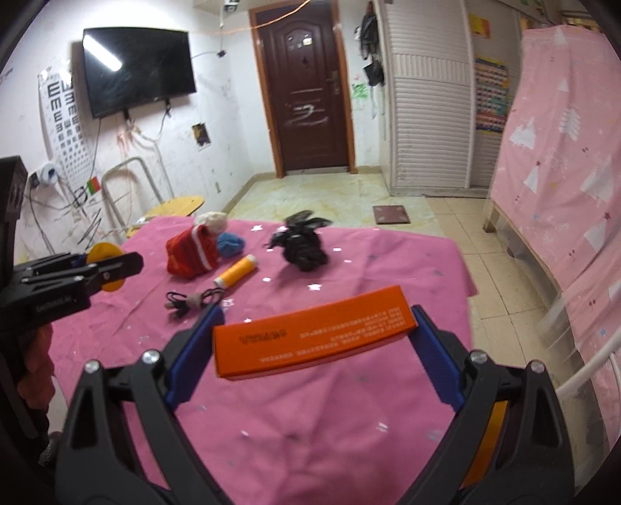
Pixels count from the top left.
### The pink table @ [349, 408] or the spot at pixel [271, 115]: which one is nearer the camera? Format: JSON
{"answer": "pink table @ [349, 408]"}

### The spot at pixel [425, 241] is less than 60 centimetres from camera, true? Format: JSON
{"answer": true}

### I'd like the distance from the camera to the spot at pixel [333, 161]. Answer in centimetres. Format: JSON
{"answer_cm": 255.7}

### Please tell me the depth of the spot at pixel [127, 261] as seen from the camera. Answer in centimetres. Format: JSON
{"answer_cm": 14.4}

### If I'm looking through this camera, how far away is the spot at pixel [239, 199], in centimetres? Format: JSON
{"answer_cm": 235.0}

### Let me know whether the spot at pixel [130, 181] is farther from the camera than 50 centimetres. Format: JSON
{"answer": true}

